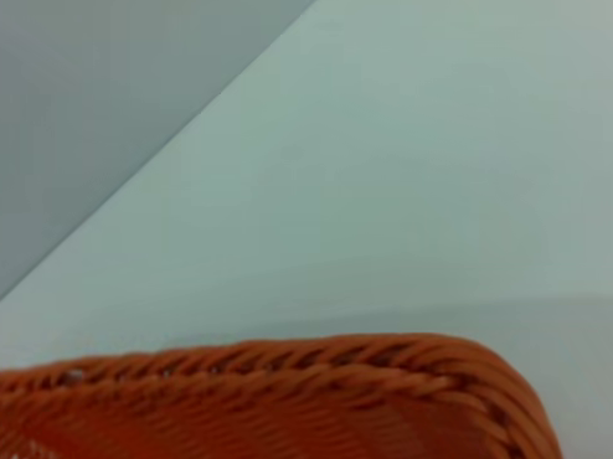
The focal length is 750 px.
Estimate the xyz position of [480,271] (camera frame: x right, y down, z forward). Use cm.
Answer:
(7.4, 1.8, 31.9)

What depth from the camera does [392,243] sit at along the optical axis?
35.7cm

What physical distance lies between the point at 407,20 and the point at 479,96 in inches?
3.09

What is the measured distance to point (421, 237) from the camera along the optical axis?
0.347 m

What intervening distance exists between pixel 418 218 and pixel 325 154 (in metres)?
0.083

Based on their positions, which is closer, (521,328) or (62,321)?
(521,328)

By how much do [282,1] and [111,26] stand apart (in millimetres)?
102

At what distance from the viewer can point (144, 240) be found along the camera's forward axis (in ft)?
1.652

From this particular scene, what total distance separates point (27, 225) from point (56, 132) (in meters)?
0.094

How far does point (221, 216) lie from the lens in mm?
455

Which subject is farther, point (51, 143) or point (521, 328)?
point (51, 143)

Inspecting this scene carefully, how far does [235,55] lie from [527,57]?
0.203m

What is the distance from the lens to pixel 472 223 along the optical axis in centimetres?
33.1

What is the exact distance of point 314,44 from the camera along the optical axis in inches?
17.99

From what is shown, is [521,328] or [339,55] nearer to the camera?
[521,328]

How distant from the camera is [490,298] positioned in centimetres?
31.1

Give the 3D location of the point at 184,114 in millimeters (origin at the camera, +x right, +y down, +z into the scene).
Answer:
(-82, -77, 511)

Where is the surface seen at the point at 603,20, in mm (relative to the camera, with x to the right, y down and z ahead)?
(130, -92, 329)

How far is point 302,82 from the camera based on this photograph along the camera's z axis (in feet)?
1.480

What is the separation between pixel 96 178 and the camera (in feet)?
1.758

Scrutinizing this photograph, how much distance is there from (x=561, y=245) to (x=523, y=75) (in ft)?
0.296
